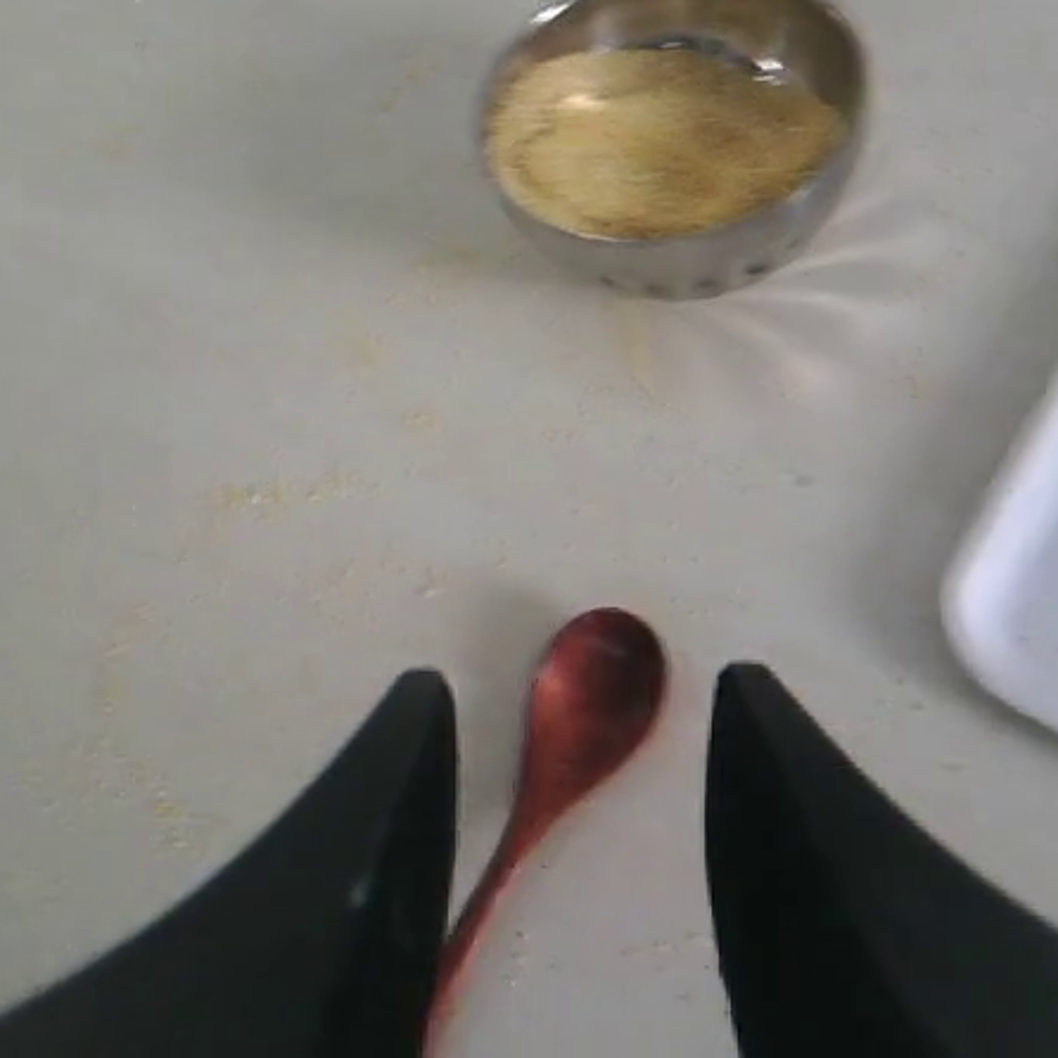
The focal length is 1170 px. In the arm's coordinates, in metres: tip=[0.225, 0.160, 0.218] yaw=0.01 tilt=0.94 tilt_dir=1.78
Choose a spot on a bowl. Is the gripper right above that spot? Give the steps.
Bowl: at (741, 13)
Where the gripper would land: (790, 1009)
Error right in the picture ≈ 0.015 m, after correcting for the viewing angle (in raw pixels, the point is left of the landing spot)
Error up in the picture ≈ 0.329 m
Picture right, in the arm's axes = (cos(yaw), sin(yaw)) = (cos(0.01), sin(0.01)) = (1.000, 0.010)
Picture up, in the arm's axes = (-sin(yaw), cos(yaw)) = (-0.010, 1.000)
Move = error right × picture right + error up × picture up = 0.015 × (1.000, 0.010) + 0.329 × (-0.010, 1.000) = (0.012, 0.329) m
New position = tip + move = (0.225, 0.160) + (0.012, 0.329) = (0.237, 0.489) m
Distance to move = √(0.012² + 0.329²) = 0.329 m
Lined up (within 0.02 m)? 0.329 ≥ 0.02, so no
